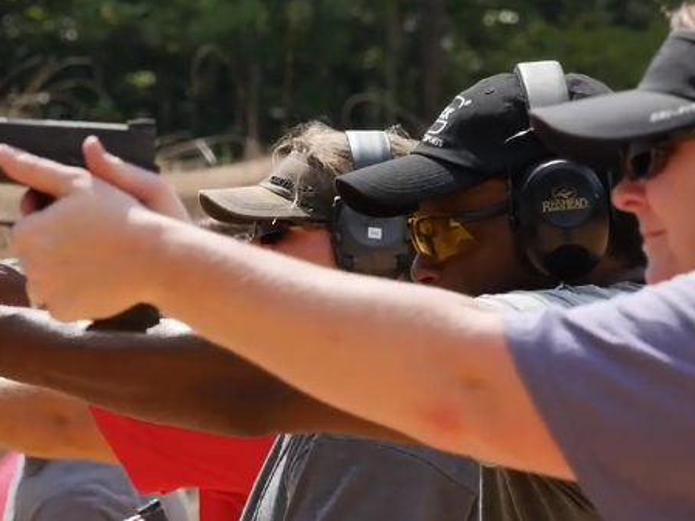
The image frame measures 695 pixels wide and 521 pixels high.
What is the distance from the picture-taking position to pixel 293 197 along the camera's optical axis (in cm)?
388

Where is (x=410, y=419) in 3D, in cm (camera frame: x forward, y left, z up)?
(221, -7, -17)

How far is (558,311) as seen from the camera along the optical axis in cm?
219

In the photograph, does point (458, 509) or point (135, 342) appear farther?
point (458, 509)

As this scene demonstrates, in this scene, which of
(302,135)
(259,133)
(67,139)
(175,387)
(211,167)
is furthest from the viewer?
(259,133)

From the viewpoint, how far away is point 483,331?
85.0 inches

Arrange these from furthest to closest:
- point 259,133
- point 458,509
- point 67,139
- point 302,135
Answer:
1. point 259,133
2. point 67,139
3. point 302,135
4. point 458,509

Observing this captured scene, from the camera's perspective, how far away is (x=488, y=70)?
21.1 meters

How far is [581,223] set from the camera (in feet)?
10.8

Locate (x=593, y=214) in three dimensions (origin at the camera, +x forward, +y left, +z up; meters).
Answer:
(3.29, -0.39, 0.07)

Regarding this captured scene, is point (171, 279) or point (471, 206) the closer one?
point (171, 279)

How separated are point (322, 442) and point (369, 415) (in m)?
1.12

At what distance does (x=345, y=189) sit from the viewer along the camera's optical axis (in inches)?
134

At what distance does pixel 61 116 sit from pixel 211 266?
13966 mm

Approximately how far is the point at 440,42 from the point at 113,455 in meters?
17.8

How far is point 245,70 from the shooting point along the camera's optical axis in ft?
66.0

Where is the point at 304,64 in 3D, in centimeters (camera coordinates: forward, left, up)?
(2093, 45, 203)

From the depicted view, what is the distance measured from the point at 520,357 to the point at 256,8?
17.4m

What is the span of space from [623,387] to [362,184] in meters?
1.29

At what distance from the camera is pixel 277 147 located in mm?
4233

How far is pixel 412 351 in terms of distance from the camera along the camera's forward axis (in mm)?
2165

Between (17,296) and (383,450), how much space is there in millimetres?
831

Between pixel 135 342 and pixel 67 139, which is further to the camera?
pixel 67 139
